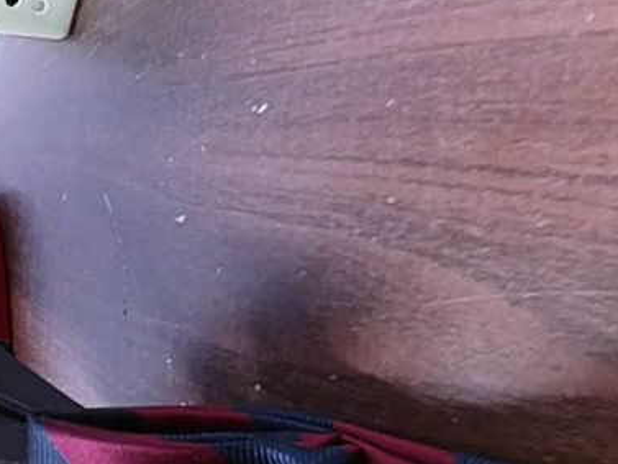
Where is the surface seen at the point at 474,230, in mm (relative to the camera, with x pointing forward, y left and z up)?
(94, -29, 0)

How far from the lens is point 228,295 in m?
0.147

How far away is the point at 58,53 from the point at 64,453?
0.276m

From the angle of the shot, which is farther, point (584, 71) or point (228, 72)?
point (228, 72)

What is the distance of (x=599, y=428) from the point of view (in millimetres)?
74

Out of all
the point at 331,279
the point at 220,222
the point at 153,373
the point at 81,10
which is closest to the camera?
the point at 331,279

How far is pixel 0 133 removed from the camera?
412 millimetres

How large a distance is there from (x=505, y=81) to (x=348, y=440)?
0.075m

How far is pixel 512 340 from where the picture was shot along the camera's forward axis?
0.286 ft

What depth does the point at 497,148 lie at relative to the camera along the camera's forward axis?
9.1 cm

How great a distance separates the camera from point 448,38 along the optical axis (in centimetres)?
10.0

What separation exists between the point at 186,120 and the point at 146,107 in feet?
0.104

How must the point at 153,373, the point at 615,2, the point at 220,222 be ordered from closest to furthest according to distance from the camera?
the point at 615,2 → the point at 220,222 → the point at 153,373

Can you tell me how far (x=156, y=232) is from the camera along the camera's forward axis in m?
0.181

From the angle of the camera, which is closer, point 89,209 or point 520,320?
point 520,320

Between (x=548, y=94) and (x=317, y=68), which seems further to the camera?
(x=317, y=68)

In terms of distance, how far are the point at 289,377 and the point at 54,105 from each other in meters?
0.237

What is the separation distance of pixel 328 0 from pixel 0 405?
13.1 cm

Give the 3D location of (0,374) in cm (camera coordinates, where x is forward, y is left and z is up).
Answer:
(13.3, 8.4, -4.0)

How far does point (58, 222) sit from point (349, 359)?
8.11 inches

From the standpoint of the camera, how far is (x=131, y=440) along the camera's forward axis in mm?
91

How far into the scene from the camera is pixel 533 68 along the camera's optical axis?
0.086 metres

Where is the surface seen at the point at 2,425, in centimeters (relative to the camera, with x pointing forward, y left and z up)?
(11.8, 7.6, -4.8)
